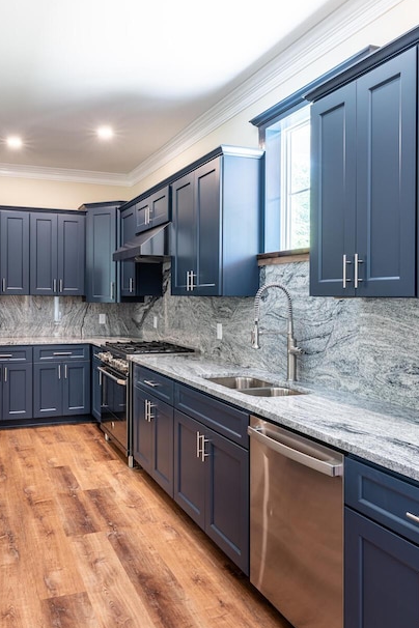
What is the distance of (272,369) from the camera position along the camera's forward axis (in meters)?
3.54

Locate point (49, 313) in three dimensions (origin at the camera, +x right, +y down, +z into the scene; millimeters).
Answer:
(-1879, -12, 6292)

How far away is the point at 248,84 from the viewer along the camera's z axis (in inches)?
147

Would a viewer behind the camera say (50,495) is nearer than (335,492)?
No

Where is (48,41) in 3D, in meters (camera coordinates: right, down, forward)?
(-0.95, -1.61, 3.09)

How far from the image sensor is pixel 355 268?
2298mm

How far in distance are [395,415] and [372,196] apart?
35.2 inches

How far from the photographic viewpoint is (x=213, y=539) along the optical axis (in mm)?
2940

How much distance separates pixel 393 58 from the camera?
207 cm

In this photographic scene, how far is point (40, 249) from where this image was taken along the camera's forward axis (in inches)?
230

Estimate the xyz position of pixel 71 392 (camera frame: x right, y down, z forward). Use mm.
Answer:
(-1466, 819, 5733)

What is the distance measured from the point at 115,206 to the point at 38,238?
0.91m

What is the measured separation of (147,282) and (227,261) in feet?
6.77

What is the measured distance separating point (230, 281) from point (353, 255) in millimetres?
1348

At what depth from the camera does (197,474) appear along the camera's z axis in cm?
313

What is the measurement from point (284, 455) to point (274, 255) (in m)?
1.55

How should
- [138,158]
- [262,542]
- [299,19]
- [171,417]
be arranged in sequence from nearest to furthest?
1. [262,542]
2. [299,19]
3. [171,417]
4. [138,158]

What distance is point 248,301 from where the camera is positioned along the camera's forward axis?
382 centimetres

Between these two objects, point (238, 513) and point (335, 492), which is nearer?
point (335, 492)

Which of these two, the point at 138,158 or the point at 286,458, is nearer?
the point at 286,458

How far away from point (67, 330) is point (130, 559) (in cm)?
383

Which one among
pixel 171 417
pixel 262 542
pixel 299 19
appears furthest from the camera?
pixel 171 417

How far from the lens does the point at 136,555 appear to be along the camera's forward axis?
9.79ft
